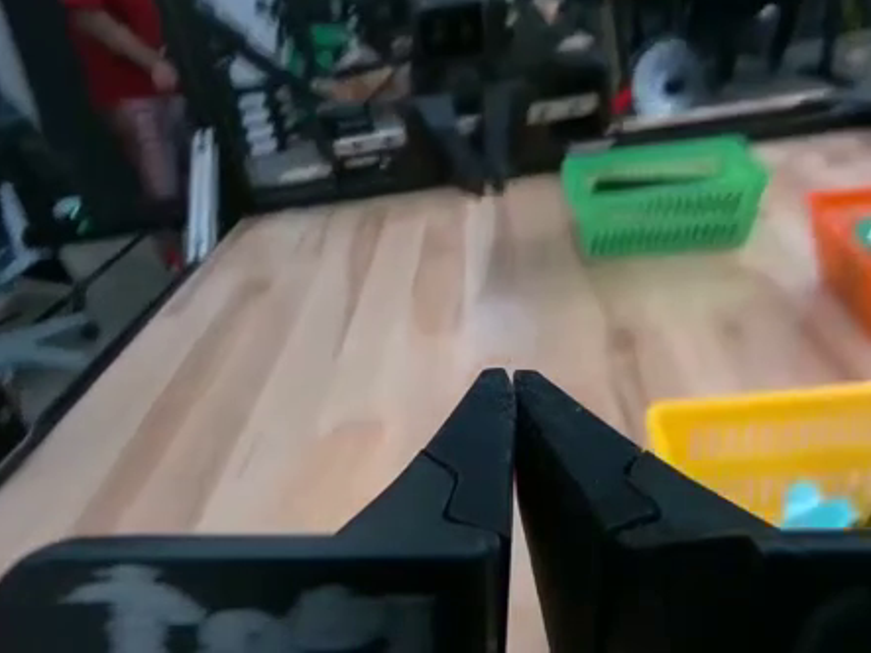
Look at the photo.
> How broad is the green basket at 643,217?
~138mm
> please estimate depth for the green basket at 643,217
~488mm
